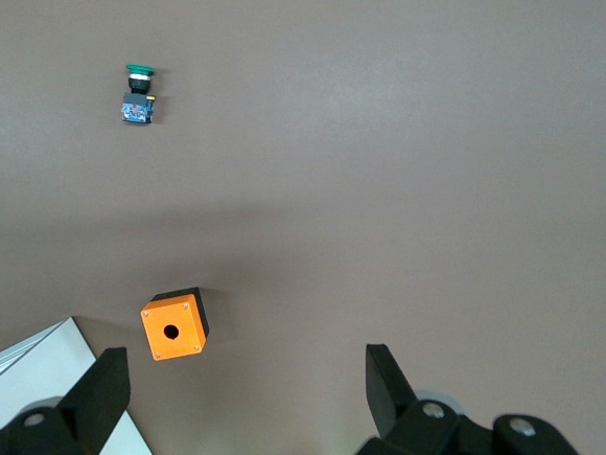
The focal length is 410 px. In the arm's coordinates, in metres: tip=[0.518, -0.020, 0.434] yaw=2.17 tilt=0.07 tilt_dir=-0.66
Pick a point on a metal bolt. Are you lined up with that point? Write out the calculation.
Metal bolt: pixel (518, 424)
Going straight down, the gripper lands at: (283, 204)
Error right in the image ≈ 0.073 m
Error up in the image ≈ 0.015 m, ignoring height (the point only appears below the landing spot because of the viewpoint)
Image right, in the arm's axes = (cos(yaw), sin(yaw)) = (cos(2.17), sin(2.17)) = (-0.564, 0.826)
Image up, in the arm's axes = (-sin(yaw), cos(yaw)) = (-0.826, -0.564)
Move = error right × image right + error up × image up = 0.073 × (-0.564, 0.826) + 0.015 × (-0.826, -0.564) = (-0.054, 0.052) m
New position = tip + move = (0.518, -0.020) + (-0.054, 0.052) = (0.464, 0.032) m
Length of the move = √((-0.054)² + 0.052²) = 0.075 m
Lined up (within 0.02 m)? 0.075 ≥ 0.02, so no
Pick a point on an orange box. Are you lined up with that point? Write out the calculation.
Orange box: pixel (172, 318)
Going straight down, the gripper lands at: (283, 204)
Error right in the image ≈ -0.154 m
Error up in the image ≈ -0.153 m
Image right, in the arm's axes = (cos(yaw), sin(yaw)) = (cos(2.17), sin(2.17)) = (-0.564, 0.826)
Image up, in the arm's axes = (-sin(yaw), cos(yaw)) = (-0.826, -0.564)
Move = error right × image right + error up × image up = -0.154 × (-0.564, 0.826) + (-0.153) × (-0.826, -0.564) = (0.213, -0.041) m
New position = tip + move = (0.518, -0.020) + (0.213, -0.041) = (0.731, -0.061) m
Length of the move = √(0.213² + (-0.041)²) = 0.217 m
Lined up (within 0.02 m)? 0.217 ≥ 0.02, so no
